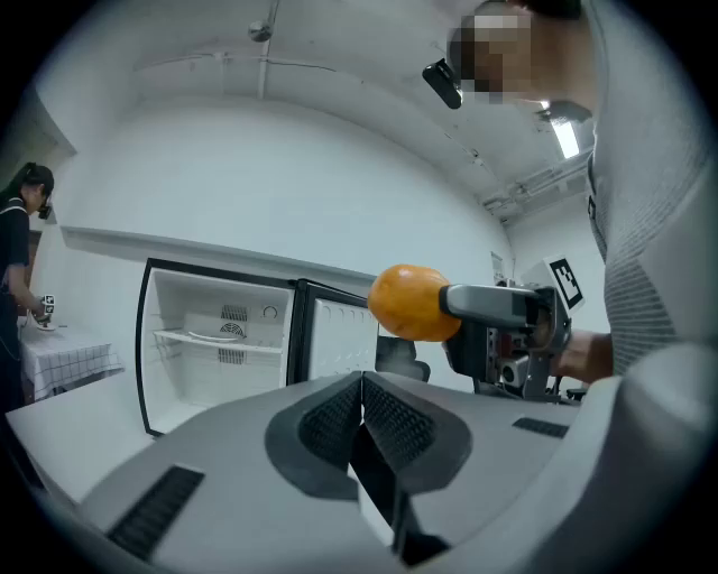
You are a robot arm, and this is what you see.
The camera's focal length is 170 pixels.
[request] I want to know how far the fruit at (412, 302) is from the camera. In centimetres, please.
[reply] 13.8
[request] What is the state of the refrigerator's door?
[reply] Wide open
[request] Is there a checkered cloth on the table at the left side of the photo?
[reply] Yes, a white checkered cloth covers the table on the left.
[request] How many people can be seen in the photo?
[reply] Two people
